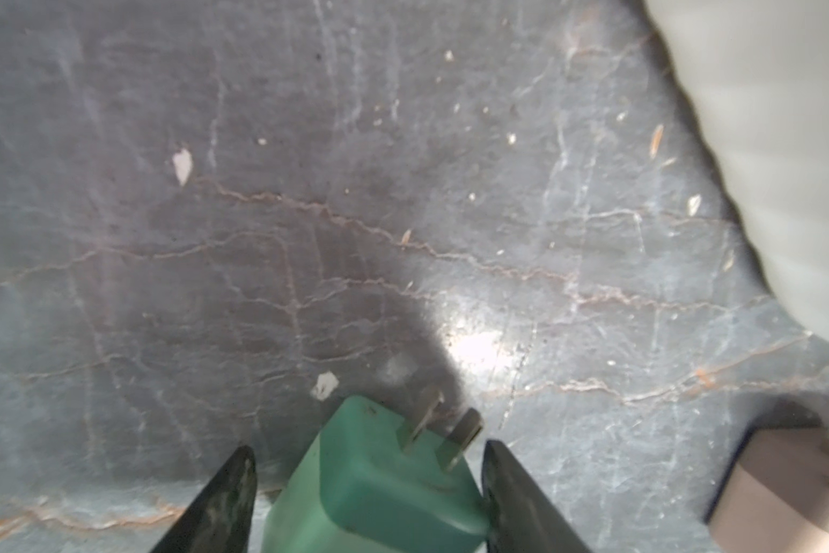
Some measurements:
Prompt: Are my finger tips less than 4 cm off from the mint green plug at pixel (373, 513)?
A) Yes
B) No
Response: A

